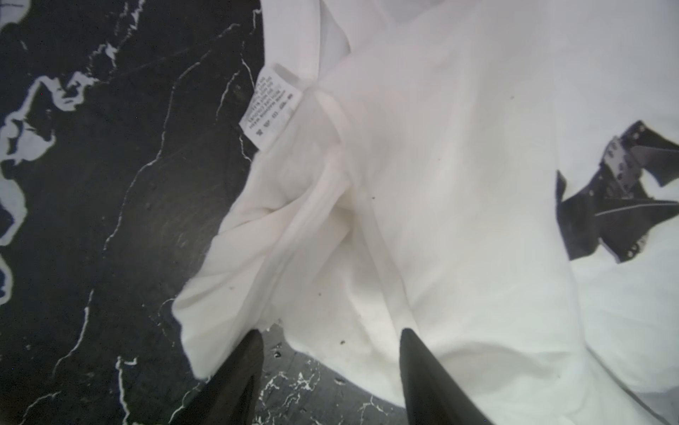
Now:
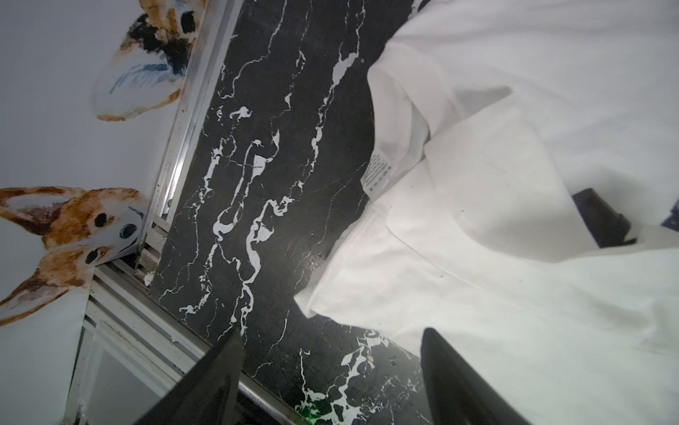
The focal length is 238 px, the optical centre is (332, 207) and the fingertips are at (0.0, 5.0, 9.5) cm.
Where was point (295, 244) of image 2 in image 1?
[101, 167]
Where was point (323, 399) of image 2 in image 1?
out of view
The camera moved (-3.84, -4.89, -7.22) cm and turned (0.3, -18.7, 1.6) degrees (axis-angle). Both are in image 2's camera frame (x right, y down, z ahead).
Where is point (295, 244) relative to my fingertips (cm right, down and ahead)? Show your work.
Match in image 1: (101, 167)
Lens distortion: small
Without the rotation = (101, 167) rotated by (-0.3, 18.7, -1.6) degrees = (218, 181)
Shift in x = 218 - 295 = -77 px
Pixels from centre = 218 - 332 = -114 px
Depth = (focal length * move right - pixels from centre * move ahead) / shift = (238 * (-3.84) - (-114) * (-7.22)) / (-77) = (-913.92 - 823.08) / (-77) = -1737 / (-77) = 22.6 cm
Right of the camera: about -3.5 cm
Down from the camera: about 3.3 cm
Offset = (right, down, depth) - fingertips = (-3.5, 3.3, 22.6) - (0.0, 5.0, 9.5) = (-3.5, -1.7, 13.1) cm
Between the fingers? no
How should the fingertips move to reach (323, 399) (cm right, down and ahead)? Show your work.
Match in image 1: out of view, so can't triangulate
Estimated depth: about 24.0 cm
Right of the camera: about -0.9 cm
Down from the camera: about 18.2 cm
Offset = (right, down, depth) - fingertips = (-0.9, 18.2, 24.0) - (0.0, 5.0, 9.5) = (-0.9, 13.2, 14.5) cm
Between the fingers? no
